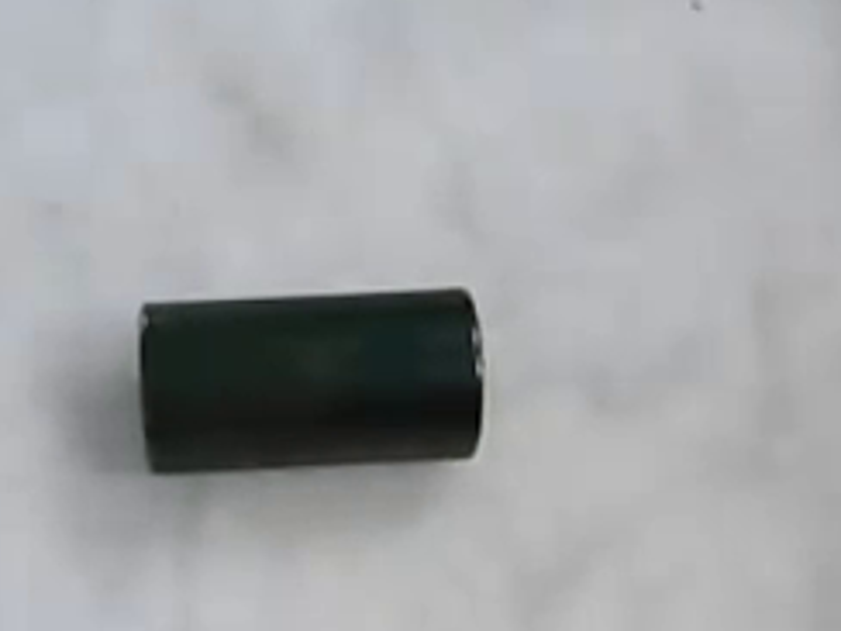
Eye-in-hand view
what is distance of the loose sleeve at 315,381 to the camera
Roughly is fine. Reply in plain English.
About 152 mm from the camera.
How wide is the loose sleeve at 315,381, for grasping purposes? Roughly is fine. Reply in plain English.
Looks like 17 mm.
Sanity check: how long is the loose sleeve at 315,381 really? Roughly is fine. Reply in plain English.
34 mm.
